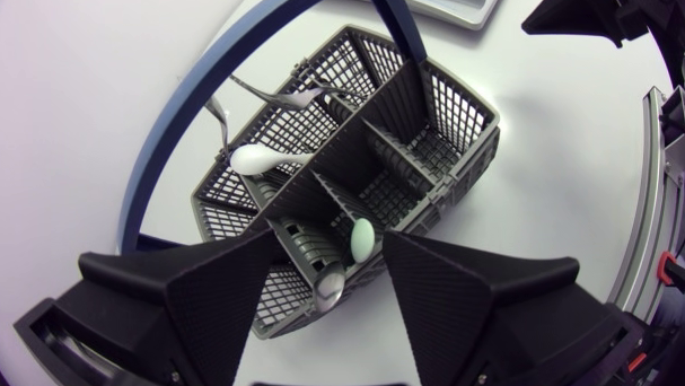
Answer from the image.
please estimate depth for the spot at (254, 174)
[1] 0.206 m
[2] 0.410 m
Answer: 1
The spot at (328, 122) is how far from the camera?
[1] 1.120 m
[2] 0.540 m
[3] 0.260 m
Answer: 3
Estimate the distance that separates the spot at (505, 73) and the spot at (367, 55).
[1] 0.175 m
[2] 0.116 m
Answer: 1
I'm wondering how far the spot at (282, 196) is from the spot at (430, 216).
[1] 0.102 m
[2] 0.049 m
Answer: 1
Which of the spot at (282, 196) and the spot at (505, 73) is at the front, depth-wise?
[1] the spot at (282, 196)
[2] the spot at (505, 73)
Answer: 1
